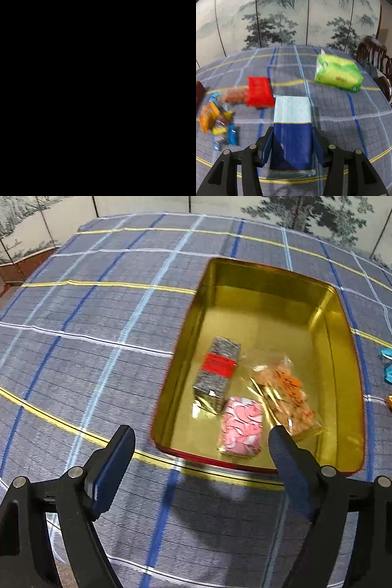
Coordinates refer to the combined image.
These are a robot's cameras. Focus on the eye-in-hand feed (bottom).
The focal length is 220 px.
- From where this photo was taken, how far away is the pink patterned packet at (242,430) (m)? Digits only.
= 0.163
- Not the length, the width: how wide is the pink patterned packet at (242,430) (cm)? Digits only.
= 3.5
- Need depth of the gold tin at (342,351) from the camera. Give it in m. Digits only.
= 0.205
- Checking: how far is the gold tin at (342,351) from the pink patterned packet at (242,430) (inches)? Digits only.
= 5.9
